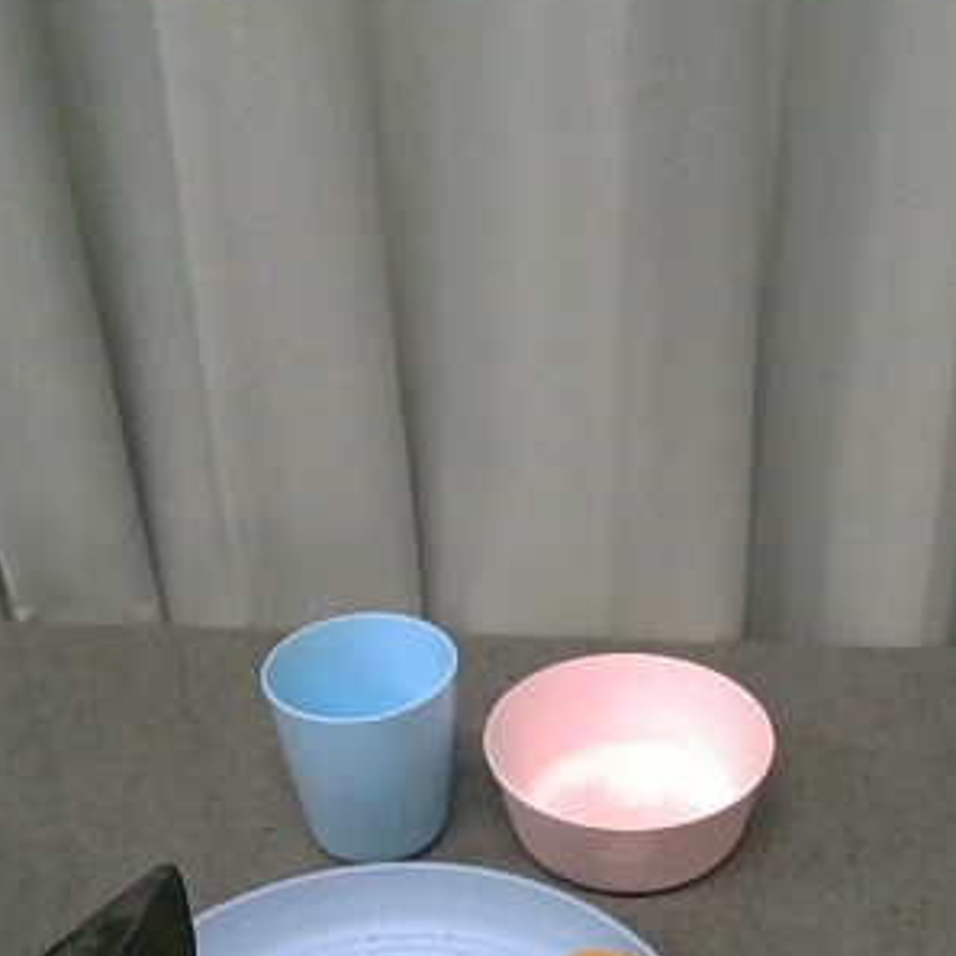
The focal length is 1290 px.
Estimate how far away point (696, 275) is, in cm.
58.5
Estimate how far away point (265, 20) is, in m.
0.522
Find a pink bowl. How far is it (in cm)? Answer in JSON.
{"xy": [632, 758], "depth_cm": 58.6}
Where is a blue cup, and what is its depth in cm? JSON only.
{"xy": [362, 690], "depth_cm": 55.2}
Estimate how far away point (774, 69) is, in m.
0.560
